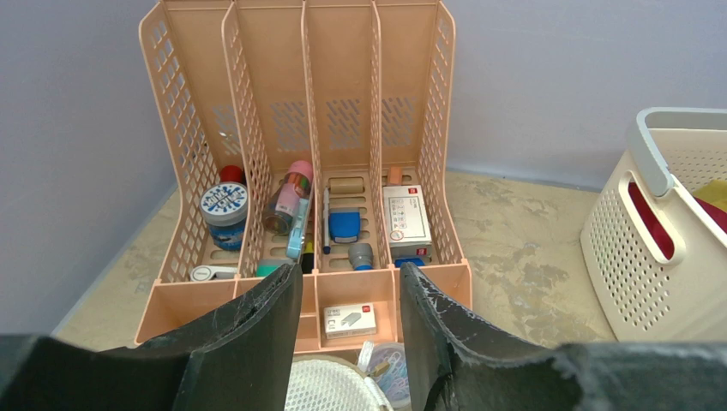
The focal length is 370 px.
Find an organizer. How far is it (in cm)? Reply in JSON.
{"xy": [309, 80], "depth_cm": 43.0}
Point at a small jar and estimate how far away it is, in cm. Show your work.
Location: (223, 201)
Opposite edges: (220, 247), (225, 182)
Apparent size = √((225 − 220)² + (247 − 182)²) = 65 px
Real size ≈ 8.7 cm
Depth = focal length × real size ÷ apparent size = 370 × 8.7 ÷ 65 = 49.5 cm
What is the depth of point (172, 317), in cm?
38.7
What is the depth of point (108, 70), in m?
0.483
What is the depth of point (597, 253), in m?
0.473
